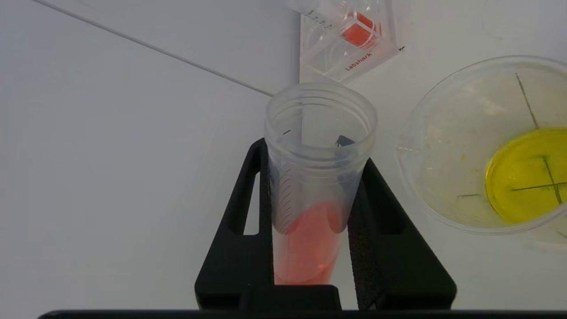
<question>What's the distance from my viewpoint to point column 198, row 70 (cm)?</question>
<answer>About 37.6 centimeters</answer>
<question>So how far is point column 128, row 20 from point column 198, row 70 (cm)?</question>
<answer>About 9.7 centimeters</answer>
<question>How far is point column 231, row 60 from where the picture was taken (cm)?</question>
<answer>About 41.1 centimeters</answer>
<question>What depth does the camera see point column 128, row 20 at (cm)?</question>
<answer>About 34.2 centimeters</answer>
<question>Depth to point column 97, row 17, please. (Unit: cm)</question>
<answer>About 32.4 centimeters</answer>
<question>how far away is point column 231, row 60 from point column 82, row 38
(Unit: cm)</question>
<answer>About 17.9 centimeters</answer>
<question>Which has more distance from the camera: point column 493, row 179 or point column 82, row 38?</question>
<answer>Point column 82, row 38</answer>
